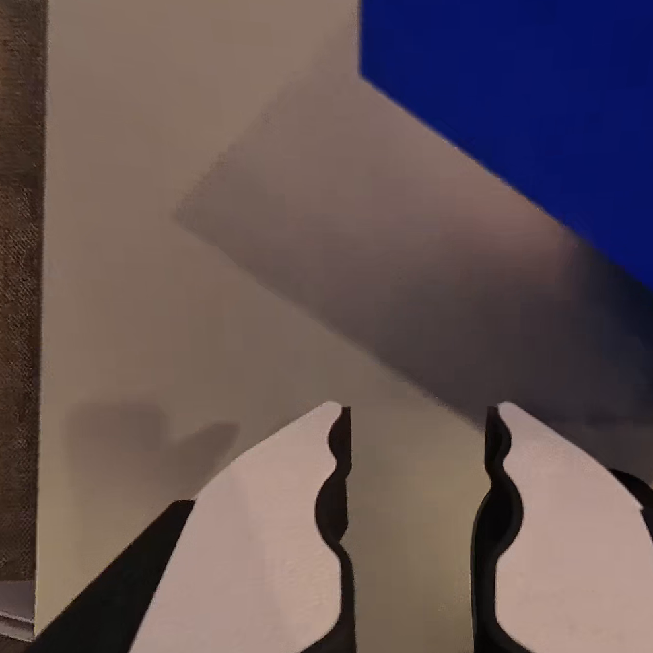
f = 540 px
What's the distance from my viewpoint to the point at (143,44)? No need to be exact. Spell it out.
=> forty-two centimetres
Tell me the distance from the viewpoint to the point at (647,193). No need to be exact. Spell it out.
=> fourteen centimetres
Does the point at (604,553) or the point at (81,110) sit farther from the camera?
=> the point at (81,110)
distance from camera to the point at (592,380)? No need to be exact. Spell it out.
=> thirty-three centimetres
